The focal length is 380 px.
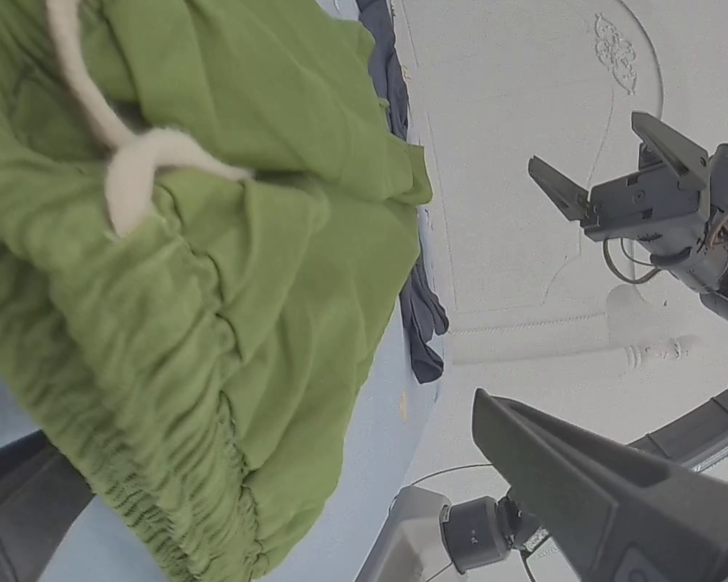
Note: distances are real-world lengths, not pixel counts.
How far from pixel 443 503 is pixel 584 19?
1081mm

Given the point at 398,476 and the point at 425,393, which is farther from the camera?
the point at 425,393

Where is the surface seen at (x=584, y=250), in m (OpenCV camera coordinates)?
(0.495, -0.074, 0.798)

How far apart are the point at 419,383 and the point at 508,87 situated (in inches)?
28.61

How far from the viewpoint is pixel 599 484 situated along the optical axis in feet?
0.198

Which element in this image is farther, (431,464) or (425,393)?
(431,464)

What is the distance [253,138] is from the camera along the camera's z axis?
92mm

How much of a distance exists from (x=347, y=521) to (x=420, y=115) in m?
0.880

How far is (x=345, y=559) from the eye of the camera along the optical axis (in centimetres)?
26.0

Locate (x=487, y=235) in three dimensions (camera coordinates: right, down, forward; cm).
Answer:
(28.4, -12.0, 85.4)

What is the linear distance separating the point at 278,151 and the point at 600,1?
44.76 inches

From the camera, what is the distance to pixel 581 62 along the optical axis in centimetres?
76.2

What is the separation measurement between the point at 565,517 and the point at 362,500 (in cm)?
26.7

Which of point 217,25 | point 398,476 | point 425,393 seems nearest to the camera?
point 217,25

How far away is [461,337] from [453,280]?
133 millimetres

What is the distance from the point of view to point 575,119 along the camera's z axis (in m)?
0.781

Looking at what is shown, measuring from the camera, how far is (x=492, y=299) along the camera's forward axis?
0.858 metres

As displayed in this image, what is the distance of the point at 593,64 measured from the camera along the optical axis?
0.753 meters

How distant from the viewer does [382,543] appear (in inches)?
15.19

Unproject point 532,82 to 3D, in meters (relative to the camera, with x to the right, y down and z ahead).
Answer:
(0.426, -0.482, 0.800)

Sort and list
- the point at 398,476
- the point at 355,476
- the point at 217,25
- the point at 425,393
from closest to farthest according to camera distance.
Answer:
1. the point at 217,25
2. the point at 355,476
3. the point at 398,476
4. the point at 425,393

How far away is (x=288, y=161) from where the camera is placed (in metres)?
0.109

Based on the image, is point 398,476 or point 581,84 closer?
point 398,476
